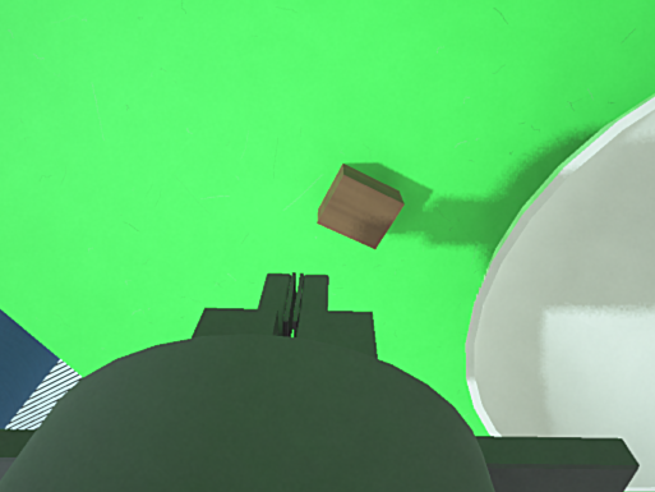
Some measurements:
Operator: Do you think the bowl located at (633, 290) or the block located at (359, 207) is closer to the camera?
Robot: The block is nearer the lens.
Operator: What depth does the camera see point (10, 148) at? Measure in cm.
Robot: The depth is 14.9 cm.
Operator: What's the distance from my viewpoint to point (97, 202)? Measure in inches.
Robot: It's about 6.3 in away.
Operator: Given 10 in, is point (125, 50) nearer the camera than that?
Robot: yep
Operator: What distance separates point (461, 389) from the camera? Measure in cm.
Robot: The camera is 21.0 cm from point (461, 389).
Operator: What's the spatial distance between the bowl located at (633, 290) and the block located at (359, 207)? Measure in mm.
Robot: The distance is about 131 mm.
